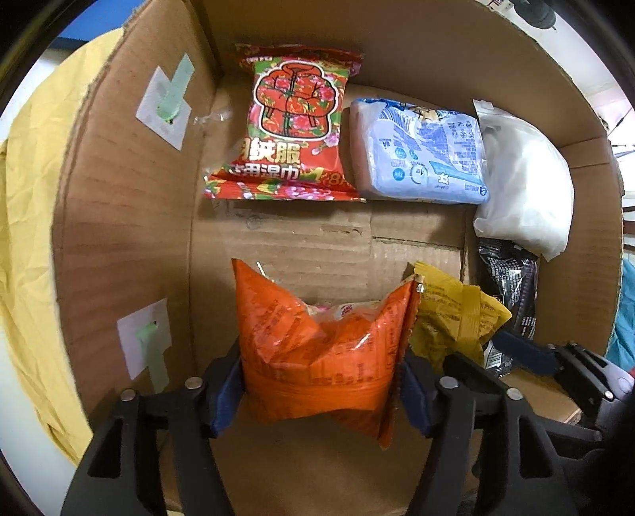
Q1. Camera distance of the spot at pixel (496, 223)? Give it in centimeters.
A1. 12.8 centimetres

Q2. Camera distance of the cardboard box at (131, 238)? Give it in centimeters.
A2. 8.3 centimetres

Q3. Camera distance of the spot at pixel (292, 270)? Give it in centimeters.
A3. 15.2 centimetres

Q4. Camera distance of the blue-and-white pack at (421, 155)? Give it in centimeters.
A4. 12.1 centimetres

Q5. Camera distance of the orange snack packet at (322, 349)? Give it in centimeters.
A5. 7.5 centimetres

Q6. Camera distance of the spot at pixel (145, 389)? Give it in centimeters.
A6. 8.9 centimetres

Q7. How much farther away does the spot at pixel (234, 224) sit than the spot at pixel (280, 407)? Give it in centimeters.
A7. 6.6 centimetres

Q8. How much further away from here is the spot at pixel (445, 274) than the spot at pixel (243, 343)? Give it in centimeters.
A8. 6.8 centimetres

